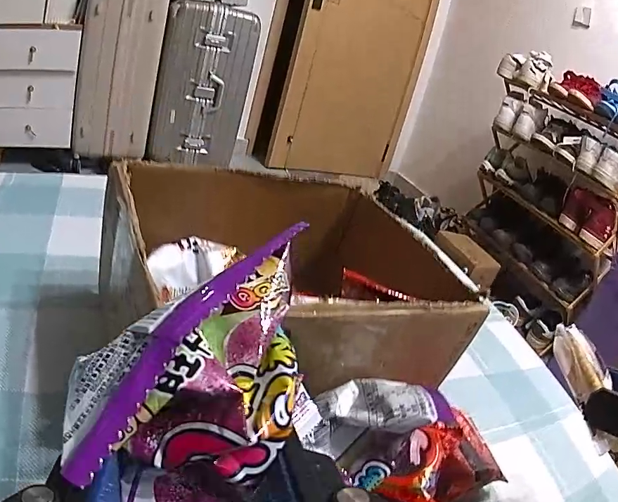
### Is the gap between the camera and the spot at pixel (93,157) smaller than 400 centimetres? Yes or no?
yes

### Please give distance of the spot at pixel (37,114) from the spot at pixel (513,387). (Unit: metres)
About 2.121 metres apart.

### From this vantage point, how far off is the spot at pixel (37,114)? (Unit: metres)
Roughly 1.714 metres from the viewpoint.

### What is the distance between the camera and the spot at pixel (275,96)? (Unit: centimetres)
The depth is 269.8 centimetres.

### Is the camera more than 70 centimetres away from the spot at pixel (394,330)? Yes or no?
no

